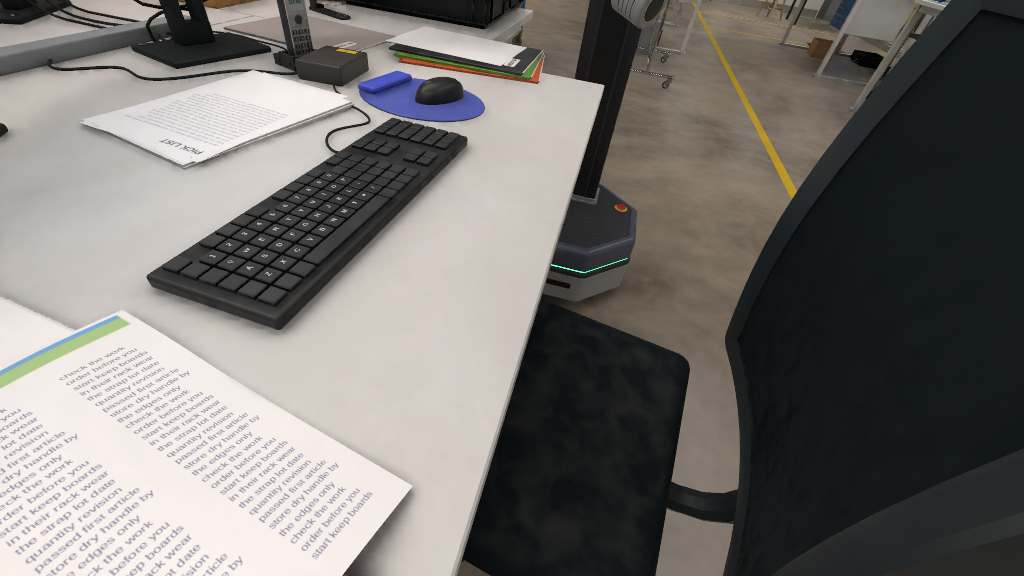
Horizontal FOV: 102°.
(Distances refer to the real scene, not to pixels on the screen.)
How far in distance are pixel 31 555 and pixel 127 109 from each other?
652 millimetres

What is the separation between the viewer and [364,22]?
118.6cm

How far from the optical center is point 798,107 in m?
3.70

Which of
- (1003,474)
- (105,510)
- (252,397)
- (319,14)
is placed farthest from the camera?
(319,14)

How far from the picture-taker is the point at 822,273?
1.482ft

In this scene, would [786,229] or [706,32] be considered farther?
[706,32]

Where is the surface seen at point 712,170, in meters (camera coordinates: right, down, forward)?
(1.200, -0.704, 2.501)

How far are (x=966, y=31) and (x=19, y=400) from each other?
0.79 metres

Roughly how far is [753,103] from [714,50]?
2.02 meters

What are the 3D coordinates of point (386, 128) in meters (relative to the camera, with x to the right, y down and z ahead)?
(-0.190, -0.242, 0.633)

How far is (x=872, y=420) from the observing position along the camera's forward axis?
28.6 cm

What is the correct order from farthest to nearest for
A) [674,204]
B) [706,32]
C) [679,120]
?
[706,32]
[679,120]
[674,204]

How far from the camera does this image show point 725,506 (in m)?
0.58

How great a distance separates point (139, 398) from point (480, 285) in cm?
27.8

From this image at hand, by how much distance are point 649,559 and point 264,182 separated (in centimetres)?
65.8

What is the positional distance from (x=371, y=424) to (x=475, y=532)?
272 mm

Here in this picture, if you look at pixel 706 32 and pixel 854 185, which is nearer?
pixel 854 185

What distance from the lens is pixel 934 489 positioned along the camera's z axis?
196mm

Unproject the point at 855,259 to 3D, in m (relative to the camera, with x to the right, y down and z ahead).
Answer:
(0.332, -0.028, 0.403)

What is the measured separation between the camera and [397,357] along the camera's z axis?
354mm

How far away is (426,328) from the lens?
0.38 meters

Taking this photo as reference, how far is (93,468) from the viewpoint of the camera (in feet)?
0.81

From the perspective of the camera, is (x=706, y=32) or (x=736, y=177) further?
(x=706, y=32)
